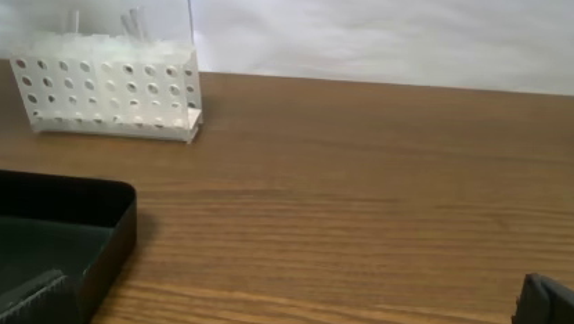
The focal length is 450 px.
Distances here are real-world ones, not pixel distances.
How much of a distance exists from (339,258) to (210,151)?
0.192 meters

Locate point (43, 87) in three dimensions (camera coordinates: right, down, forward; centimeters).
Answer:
(-24.7, -7.5, 46.2)

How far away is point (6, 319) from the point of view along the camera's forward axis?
7.9 cm

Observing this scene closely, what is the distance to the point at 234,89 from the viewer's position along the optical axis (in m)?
0.597

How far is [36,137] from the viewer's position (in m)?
0.488

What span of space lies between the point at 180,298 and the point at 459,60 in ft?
1.545

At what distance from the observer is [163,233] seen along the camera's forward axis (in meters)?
0.365

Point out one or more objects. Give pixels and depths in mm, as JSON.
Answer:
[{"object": "black tray", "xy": [118, 234], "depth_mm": 309}]

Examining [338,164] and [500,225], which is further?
[338,164]

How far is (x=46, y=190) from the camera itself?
1.143 ft

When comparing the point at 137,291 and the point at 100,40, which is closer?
the point at 137,291

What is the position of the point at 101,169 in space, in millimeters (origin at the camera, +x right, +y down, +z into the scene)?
(-179, 7, 441)

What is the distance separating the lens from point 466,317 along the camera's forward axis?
11.78 inches

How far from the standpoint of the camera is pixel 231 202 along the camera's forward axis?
399 mm

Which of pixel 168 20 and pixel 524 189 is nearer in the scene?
pixel 524 189

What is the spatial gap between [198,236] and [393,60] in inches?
14.88

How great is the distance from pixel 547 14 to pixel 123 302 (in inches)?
22.18

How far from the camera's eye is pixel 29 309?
8.5 cm
